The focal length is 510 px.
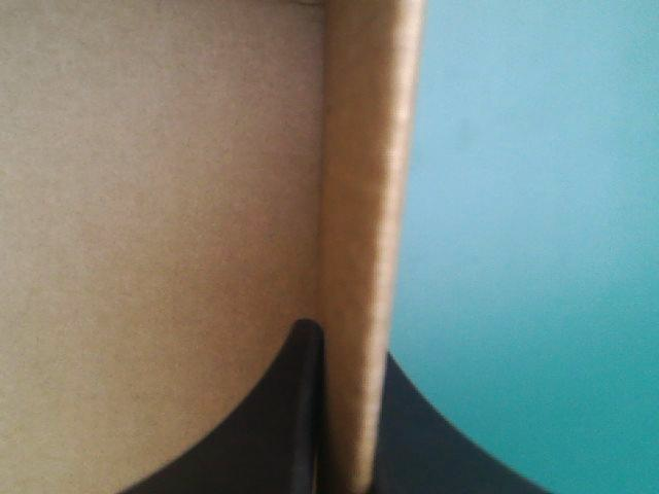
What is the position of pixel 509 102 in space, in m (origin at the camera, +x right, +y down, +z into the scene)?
(0.072, -0.048, 0.205)

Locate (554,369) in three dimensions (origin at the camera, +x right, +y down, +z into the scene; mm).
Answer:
(98, 64, 223)

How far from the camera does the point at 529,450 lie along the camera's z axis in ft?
0.74

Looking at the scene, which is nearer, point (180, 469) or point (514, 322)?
point (180, 469)

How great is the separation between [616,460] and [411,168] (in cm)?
16.7

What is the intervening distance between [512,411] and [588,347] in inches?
1.73

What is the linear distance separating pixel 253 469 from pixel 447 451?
0.03 meters

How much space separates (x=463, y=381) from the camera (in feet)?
0.71

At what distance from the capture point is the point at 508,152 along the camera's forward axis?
0.21 metres

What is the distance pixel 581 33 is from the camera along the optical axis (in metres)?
0.21

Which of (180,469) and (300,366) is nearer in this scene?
(180,469)

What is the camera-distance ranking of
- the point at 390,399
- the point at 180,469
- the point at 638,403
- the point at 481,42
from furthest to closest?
the point at 638,403 > the point at 481,42 > the point at 390,399 > the point at 180,469

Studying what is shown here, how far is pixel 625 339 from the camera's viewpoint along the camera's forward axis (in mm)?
228

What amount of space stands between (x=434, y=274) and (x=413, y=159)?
4.8 centimetres

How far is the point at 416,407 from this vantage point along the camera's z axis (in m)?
0.08

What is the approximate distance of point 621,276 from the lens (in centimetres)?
22.4

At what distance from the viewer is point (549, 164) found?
21.1 centimetres
